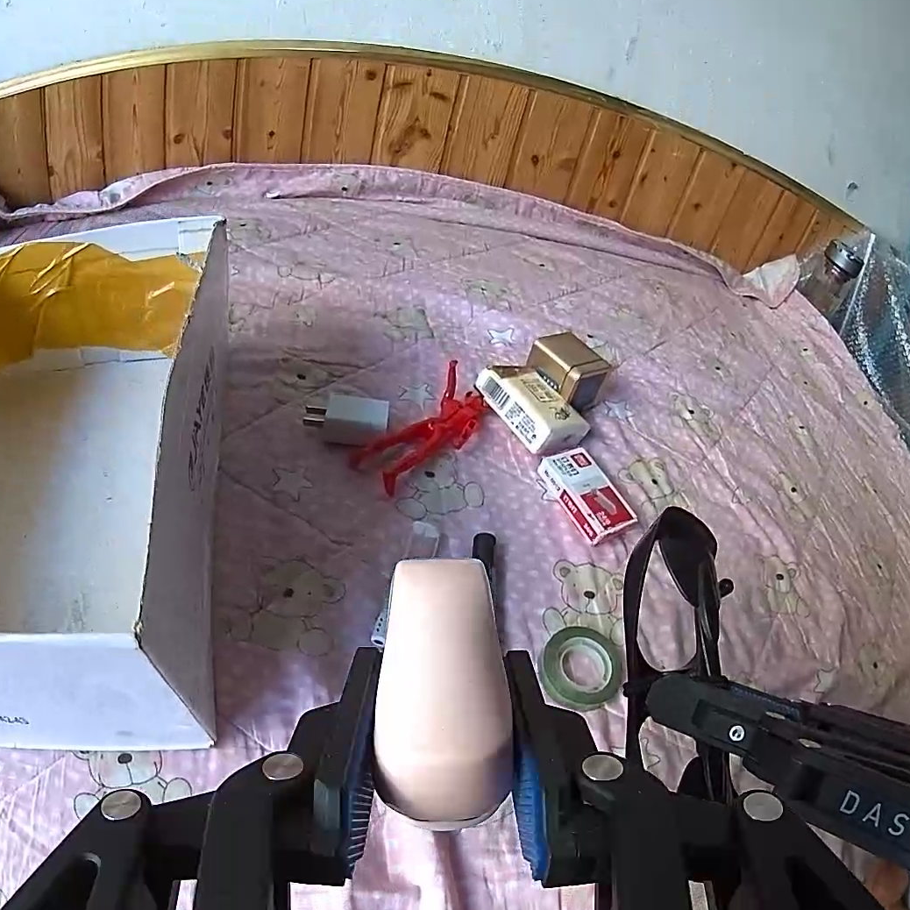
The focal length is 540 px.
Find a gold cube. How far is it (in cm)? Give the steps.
Position in the image: (573, 366)
Opposite edges: (537, 337), (599, 392)
Span in pixels = √((599 − 537)² + (392 − 337)²) = 83 px
True span ≈ 6.6 cm
Depth = focal length × true span ÷ span in pixels = 540 × 6.6 ÷ 83 = 42.9 cm
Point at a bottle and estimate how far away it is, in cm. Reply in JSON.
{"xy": [845, 265], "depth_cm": 60.3}
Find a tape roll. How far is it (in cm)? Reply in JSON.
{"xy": [582, 659], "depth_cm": 29.3}
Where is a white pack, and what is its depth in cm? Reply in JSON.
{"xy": [529, 409], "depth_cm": 36.8}
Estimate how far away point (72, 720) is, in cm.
17.0
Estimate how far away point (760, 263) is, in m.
0.742
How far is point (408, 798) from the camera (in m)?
0.080
